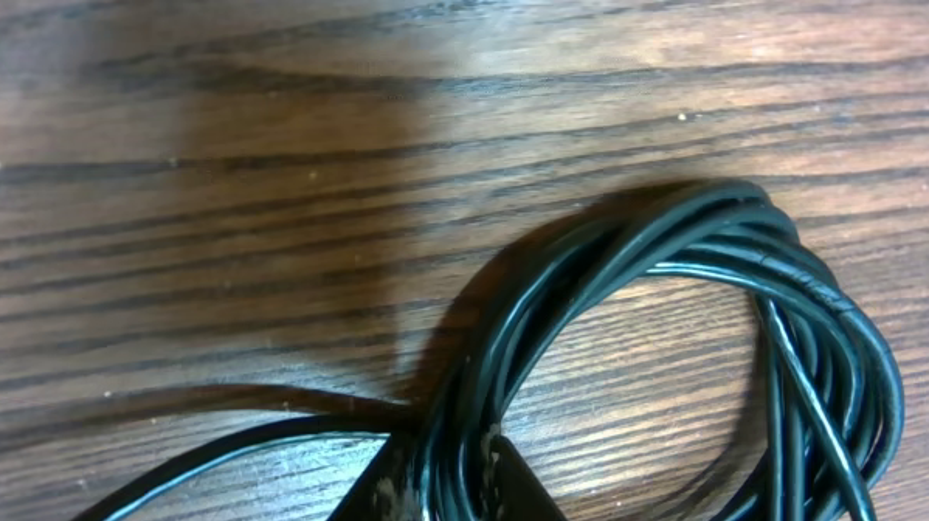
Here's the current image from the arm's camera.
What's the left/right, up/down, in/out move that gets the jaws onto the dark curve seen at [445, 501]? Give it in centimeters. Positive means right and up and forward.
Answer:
-0.1, -1.4, +0.2
